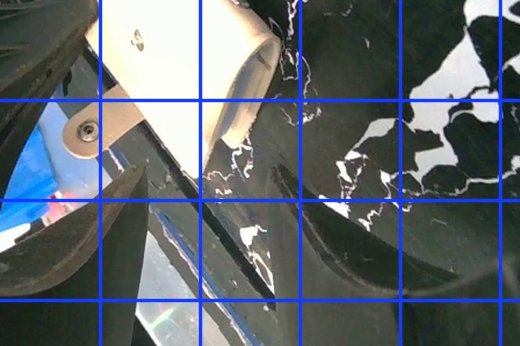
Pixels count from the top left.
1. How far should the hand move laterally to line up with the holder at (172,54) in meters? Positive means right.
-0.011
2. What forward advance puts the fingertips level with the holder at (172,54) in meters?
0.039
